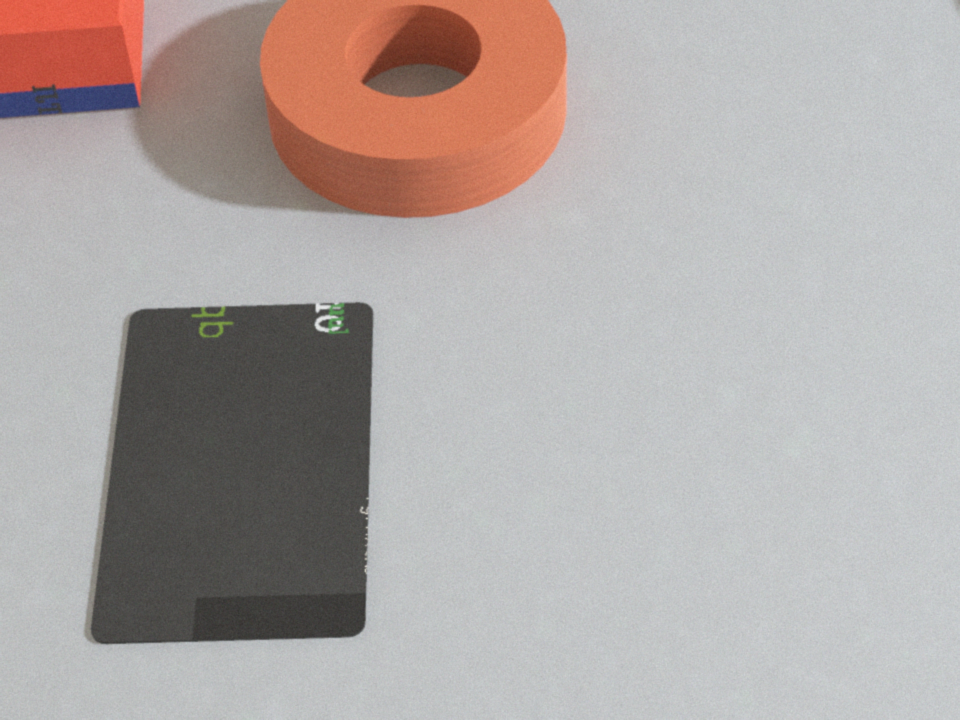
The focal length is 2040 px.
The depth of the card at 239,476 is 42cm.
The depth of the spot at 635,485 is 42cm.
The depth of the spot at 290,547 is 41cm.
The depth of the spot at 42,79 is 49cm.
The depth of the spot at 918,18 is 51cm.
